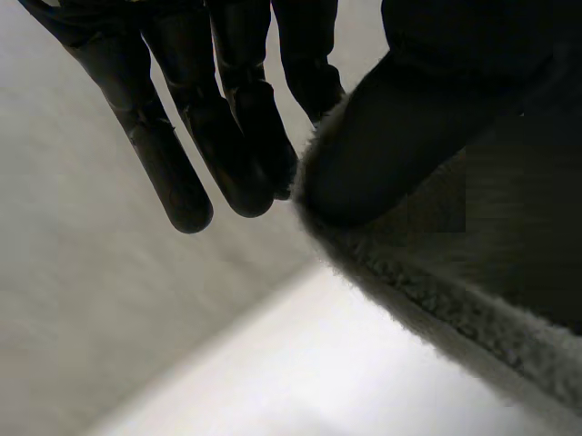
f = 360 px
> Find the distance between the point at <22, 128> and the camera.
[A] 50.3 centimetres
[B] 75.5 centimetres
A
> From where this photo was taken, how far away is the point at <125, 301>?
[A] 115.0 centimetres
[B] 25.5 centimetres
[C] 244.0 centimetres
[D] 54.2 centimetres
D
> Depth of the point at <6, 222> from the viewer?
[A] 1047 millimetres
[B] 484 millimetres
B
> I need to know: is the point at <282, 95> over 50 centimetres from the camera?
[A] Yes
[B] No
A
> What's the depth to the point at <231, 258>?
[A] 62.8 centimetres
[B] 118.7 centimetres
A
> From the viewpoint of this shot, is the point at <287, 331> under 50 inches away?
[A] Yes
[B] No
A
